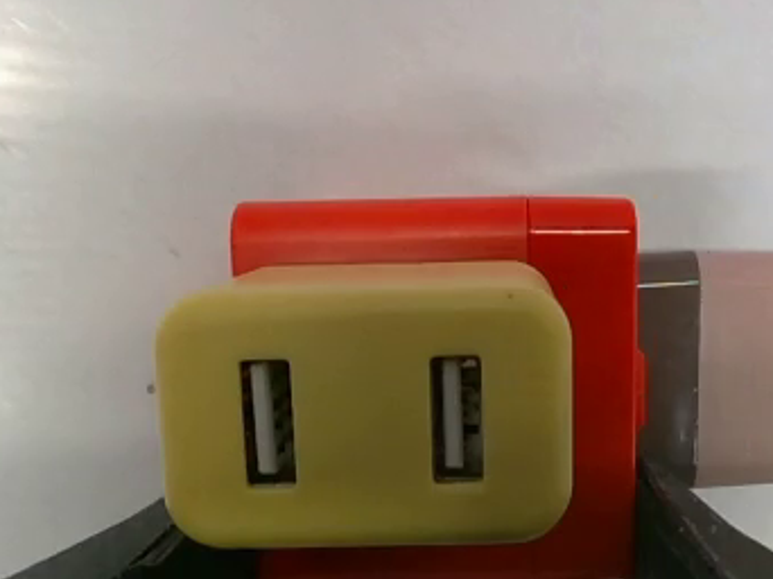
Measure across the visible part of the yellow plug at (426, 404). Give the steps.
True size: about 4.0 cm
Edges: (162, 408), (571, 402)
Size in pixels = sqrt((571 - 162)^2 + (408 - 402)^2) = 409 px
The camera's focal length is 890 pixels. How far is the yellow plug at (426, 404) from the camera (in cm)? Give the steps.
Depth = focal length * true size / size in pixels = 890 * 4.0 / 409 = 8.7 cm
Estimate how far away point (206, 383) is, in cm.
8.5
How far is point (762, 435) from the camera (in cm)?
14.9
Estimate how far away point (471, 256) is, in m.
0.122
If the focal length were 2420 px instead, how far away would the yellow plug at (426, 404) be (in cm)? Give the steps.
Depth = focal length * true size / size in pixels = 2420 * 4.0 / 409 = 23.7 cm
